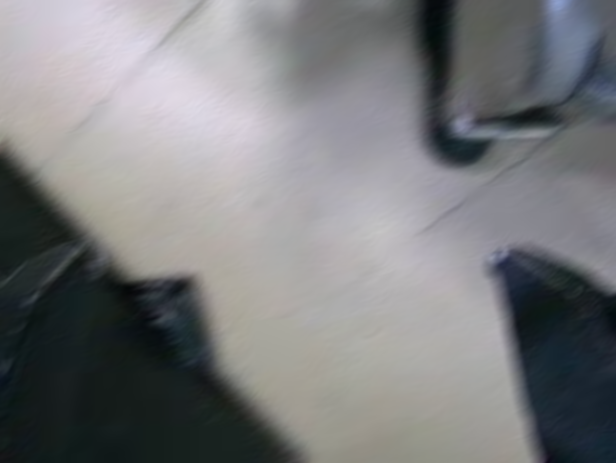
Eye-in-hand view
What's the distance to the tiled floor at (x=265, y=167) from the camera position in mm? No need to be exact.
647 mm
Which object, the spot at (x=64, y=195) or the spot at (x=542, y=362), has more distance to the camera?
The spot at (x=64, y=195)
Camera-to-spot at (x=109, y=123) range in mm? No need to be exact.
633 mm
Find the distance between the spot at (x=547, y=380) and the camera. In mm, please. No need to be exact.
99 mm
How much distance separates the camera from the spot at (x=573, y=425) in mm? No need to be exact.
91 mm
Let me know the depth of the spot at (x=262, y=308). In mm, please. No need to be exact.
710 mm
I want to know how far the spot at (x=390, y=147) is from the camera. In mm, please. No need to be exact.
637 mm
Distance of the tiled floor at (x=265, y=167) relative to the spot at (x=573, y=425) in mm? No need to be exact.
567 mm
